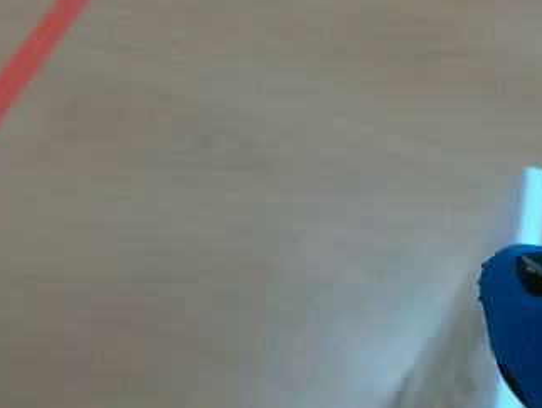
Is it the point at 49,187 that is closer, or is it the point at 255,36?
the point at 49,187

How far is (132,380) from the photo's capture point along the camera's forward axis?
0.970 ft

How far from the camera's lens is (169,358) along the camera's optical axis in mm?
302

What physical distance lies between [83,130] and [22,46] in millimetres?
86

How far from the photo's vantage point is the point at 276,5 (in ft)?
1.475

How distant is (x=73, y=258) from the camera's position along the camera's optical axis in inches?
13.13

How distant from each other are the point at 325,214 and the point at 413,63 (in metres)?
0.131

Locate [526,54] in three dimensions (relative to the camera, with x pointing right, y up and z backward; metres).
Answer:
(0.164, 0.095, -0.424)

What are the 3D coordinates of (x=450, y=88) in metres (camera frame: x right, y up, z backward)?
(0.110, 0.070, -0.405)

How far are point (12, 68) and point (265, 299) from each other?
0.731ft

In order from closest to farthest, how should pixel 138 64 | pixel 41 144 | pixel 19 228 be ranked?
pixel 19 228, pixel 41 144, pixel 138 64

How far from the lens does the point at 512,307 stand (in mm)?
102

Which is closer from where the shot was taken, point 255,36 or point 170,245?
point 170,245

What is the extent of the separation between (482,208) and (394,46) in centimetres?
13.1

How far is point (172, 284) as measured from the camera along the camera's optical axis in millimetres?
325

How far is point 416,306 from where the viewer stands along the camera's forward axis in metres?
0.318

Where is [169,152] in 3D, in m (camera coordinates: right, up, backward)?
(-0.057, 0.028, -0.374)

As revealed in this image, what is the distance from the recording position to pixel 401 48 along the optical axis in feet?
1.400

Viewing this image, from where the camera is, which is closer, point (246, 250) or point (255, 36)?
point (246, 250)

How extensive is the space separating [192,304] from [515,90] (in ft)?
0.783

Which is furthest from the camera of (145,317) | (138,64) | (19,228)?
(138,64)

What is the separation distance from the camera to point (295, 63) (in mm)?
417

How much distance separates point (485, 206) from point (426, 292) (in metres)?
0.065
